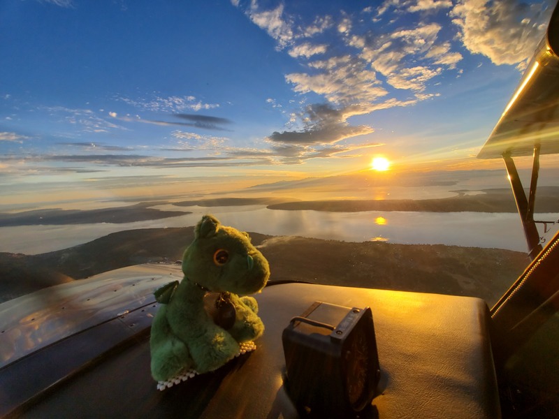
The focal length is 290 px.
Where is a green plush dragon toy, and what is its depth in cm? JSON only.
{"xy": [204, 321], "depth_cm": 28.4}
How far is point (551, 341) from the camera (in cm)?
36.5
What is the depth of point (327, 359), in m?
0.215
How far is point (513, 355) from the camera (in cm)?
37.0
